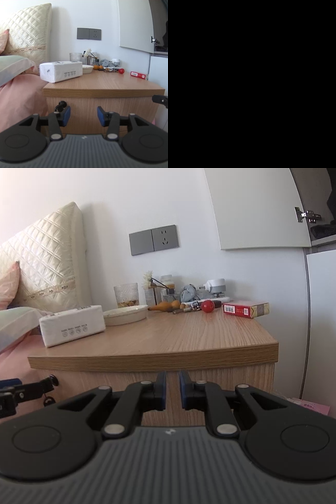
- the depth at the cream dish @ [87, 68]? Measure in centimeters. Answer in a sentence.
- I'd estimate 42.2 centimetres.
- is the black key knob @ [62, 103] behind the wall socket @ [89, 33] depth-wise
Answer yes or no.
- no
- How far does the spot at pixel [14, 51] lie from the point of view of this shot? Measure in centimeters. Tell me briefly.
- Estimated at 45.3 centimetres.
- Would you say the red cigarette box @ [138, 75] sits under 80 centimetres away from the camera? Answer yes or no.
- yes
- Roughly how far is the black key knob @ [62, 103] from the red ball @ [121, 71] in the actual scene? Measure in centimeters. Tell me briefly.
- Somewhere around 35.4 centimetres.
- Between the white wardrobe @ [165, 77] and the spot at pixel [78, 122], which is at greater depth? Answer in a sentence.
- The more distant is the white wardrobe @ [165, 77].
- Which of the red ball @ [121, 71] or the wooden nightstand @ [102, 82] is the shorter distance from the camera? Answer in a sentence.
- It's the wooden nightstand.
